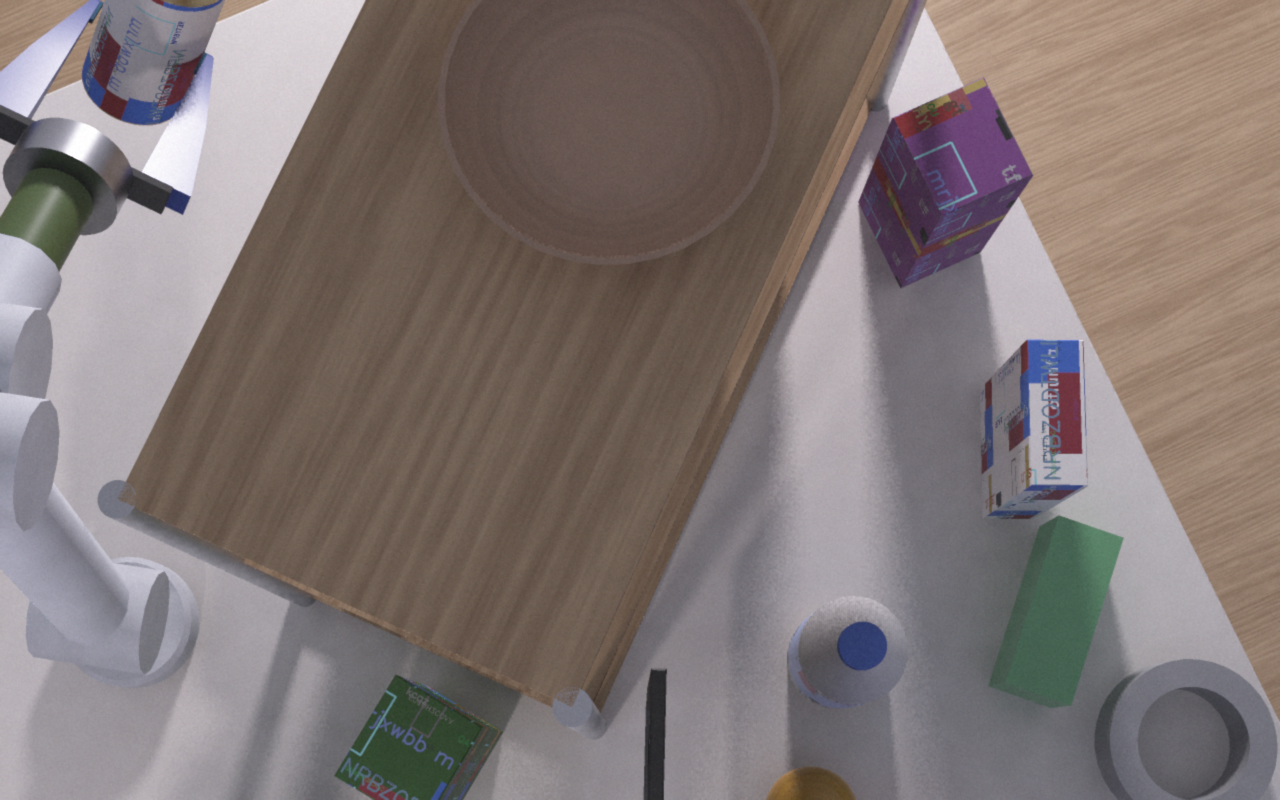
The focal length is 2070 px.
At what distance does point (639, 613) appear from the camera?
57.01 inches

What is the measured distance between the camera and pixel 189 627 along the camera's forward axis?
1428mm

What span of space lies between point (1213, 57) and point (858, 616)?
1.42m

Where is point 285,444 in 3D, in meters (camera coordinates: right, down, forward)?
(-0.160, 0.020, 0.934)

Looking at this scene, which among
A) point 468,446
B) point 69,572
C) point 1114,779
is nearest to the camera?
point 468,446

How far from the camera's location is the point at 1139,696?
140.6cm

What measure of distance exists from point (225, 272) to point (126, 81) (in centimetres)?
25.5

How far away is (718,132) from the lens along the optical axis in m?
0.95

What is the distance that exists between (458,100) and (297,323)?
0.410ft

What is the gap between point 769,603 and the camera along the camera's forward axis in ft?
4.80

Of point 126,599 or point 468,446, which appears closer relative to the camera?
point 468,446

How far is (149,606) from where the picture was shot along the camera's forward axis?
1335 mm

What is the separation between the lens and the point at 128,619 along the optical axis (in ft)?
4.34

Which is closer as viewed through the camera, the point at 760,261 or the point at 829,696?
the point at 760,261

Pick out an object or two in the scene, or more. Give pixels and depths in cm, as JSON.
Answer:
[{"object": "box", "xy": [1034, 430], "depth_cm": 130.3}]

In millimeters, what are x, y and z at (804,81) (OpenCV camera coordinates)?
(77, -148, 964)

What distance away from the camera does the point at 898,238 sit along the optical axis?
144.1 centimetres

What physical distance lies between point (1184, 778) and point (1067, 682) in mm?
133
